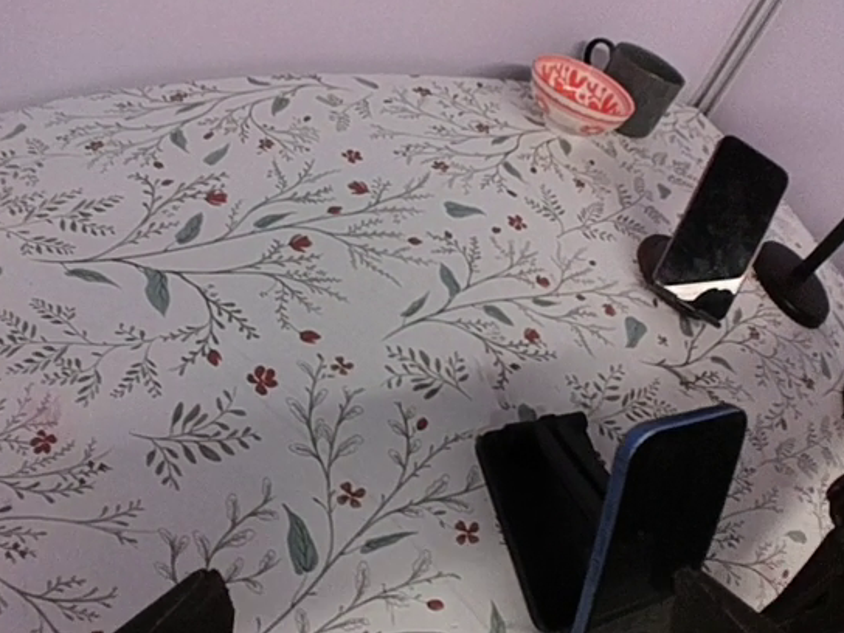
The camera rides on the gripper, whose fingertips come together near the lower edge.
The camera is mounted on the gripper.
How close are the fingertips to the phone at pixel x=702, y=270, distance-wise? In centimeters, please. Tell me briefly.
37 cm, roughly.

